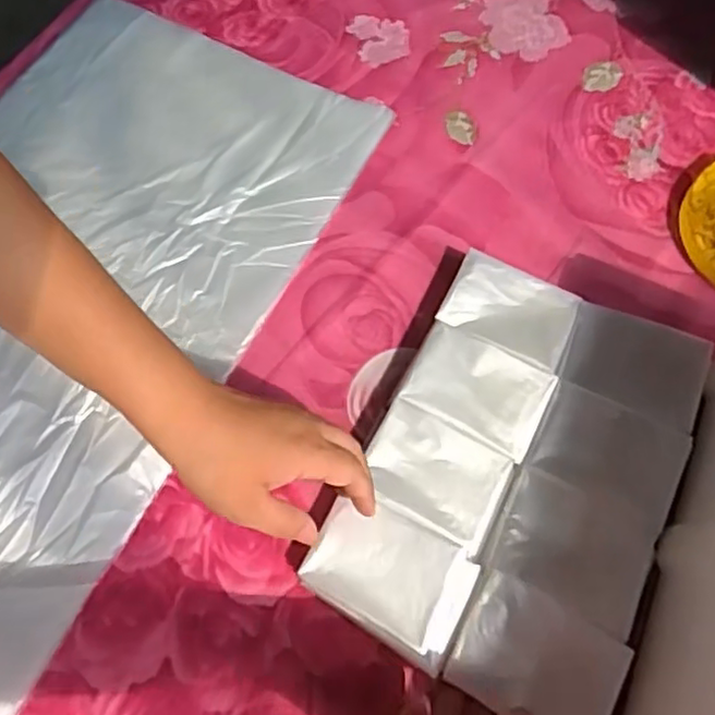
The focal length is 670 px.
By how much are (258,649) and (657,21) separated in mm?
601

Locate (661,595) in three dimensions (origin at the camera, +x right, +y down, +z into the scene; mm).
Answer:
(175, 134, 437)

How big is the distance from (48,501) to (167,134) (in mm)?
297

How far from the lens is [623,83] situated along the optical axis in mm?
571

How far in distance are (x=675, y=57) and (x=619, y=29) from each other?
53mm

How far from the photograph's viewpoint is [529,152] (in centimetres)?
54.7

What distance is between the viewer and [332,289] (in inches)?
20.07

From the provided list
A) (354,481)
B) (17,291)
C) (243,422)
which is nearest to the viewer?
(17,291)

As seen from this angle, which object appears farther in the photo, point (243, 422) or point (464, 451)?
point (464, 451)

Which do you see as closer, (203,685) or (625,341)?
(203,685)

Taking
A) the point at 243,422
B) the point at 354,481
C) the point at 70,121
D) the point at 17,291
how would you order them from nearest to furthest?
1. the point at 17,291
2. the point at 243,422
3. the point at 354,481
4. the point at 70,121

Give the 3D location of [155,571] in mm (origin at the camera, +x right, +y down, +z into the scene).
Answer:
(-128, 131, 437)

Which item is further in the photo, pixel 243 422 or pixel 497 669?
pixel 497 669

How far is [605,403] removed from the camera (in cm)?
46.1

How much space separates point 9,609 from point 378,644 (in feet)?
0.74

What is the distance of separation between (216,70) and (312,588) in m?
0.42

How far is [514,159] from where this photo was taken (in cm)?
54.3

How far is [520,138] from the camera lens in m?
0.55

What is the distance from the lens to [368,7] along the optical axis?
0.58 meters

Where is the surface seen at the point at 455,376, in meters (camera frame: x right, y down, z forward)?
(0.064, 0.010, 0.464)

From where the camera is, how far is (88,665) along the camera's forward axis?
1.378ft

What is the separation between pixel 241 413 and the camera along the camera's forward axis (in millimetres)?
357

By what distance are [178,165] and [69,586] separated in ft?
1.03
